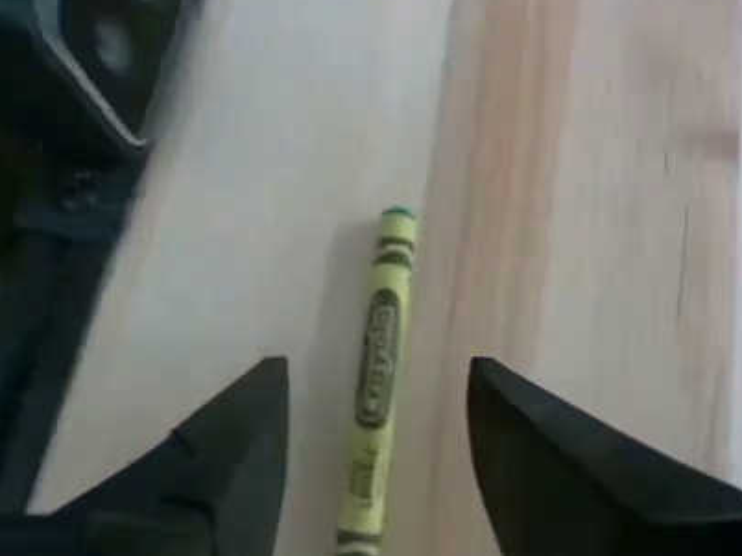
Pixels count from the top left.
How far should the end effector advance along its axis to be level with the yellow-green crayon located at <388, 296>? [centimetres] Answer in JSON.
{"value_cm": 2.2}
